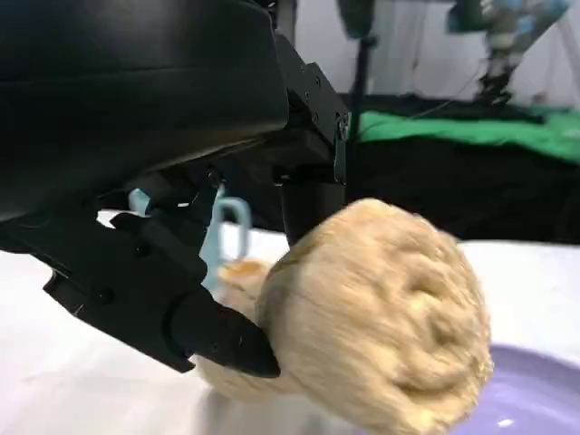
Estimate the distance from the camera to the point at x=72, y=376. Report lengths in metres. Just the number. 0.253
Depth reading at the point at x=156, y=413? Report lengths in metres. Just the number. 0.227
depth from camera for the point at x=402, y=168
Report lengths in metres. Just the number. 0.724
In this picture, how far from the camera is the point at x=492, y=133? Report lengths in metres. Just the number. 0.723
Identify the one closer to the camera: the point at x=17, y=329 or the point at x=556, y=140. point at x=17, y=329
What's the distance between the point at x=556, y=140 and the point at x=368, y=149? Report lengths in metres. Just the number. 0.362
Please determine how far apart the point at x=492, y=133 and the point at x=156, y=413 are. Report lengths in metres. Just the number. 0.760
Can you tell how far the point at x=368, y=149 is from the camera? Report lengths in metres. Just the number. 0.733
